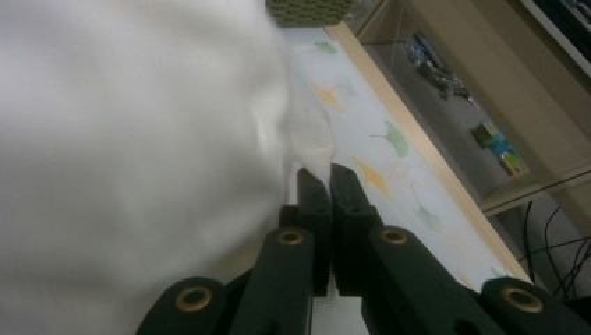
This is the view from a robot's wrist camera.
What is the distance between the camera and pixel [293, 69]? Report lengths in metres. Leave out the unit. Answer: 0.39
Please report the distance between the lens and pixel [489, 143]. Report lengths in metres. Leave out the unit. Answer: 2.31
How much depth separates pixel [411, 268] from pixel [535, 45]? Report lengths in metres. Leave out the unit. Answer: 1.32
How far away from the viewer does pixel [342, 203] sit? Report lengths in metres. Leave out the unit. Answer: 0.09
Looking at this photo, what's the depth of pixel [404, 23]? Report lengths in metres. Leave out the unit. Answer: 2.00
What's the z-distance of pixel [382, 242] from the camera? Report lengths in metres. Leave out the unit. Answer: 0.07
